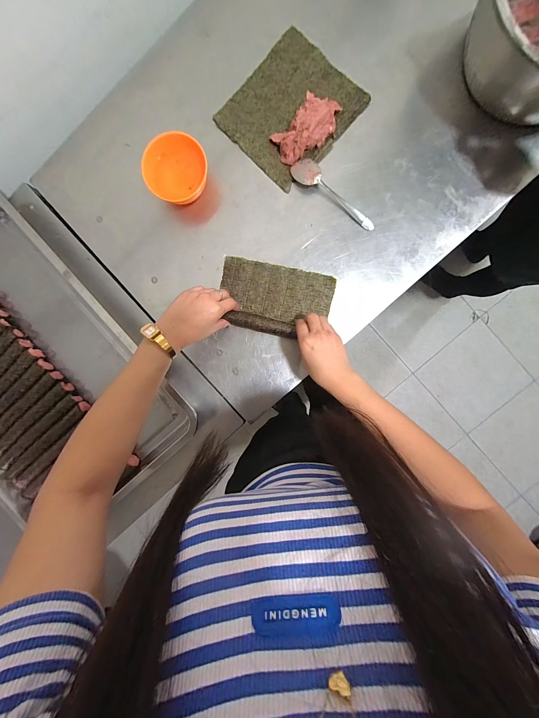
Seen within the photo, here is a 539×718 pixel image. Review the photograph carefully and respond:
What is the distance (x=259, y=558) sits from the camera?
6.66 inches

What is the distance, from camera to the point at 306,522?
184mm

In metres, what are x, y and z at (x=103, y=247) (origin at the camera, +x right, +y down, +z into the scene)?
(-0.302, -0.202, 0.474)

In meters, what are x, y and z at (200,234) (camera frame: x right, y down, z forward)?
(-0.126, -0.225, 0.472)

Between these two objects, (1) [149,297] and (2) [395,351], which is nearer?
(1) [149,297]

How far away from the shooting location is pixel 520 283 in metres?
0.761

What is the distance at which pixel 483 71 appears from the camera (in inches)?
15.33

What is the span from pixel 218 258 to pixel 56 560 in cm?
44.3

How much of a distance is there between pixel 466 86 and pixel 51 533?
803 mm

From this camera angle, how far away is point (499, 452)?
1269 millimetres

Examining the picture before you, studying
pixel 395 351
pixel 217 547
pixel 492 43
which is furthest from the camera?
pixel 395 351

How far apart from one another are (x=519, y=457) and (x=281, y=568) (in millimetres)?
1664

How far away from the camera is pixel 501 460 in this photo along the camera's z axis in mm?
1268

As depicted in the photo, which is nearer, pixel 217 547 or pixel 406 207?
pixel 217 547

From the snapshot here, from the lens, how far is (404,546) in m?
0.168

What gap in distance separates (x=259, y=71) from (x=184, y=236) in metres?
0.297

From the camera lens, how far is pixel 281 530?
18.2cm

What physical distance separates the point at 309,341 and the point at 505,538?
0.948ft

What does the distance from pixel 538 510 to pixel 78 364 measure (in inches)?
76.94

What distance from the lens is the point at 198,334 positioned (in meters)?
0.390

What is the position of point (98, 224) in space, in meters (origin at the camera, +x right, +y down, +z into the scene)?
(-0.309, -0.243, 0.471)

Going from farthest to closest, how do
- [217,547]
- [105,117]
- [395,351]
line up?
1. [395,351]
2. [105,117]
3. [217,547]

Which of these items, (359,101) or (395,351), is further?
(395,351)
